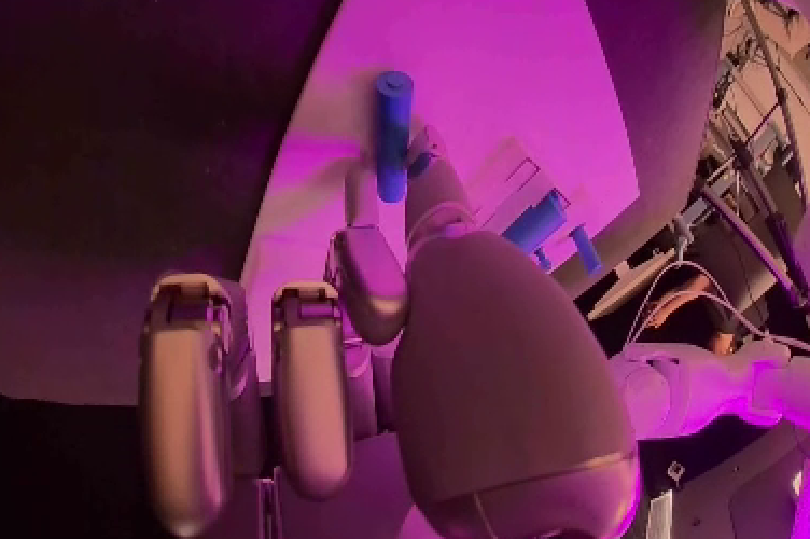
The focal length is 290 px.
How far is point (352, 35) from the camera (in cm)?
8.7
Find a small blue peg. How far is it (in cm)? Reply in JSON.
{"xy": [393, 132], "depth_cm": 11.0}
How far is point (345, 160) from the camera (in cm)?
12.6
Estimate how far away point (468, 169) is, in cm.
16.1
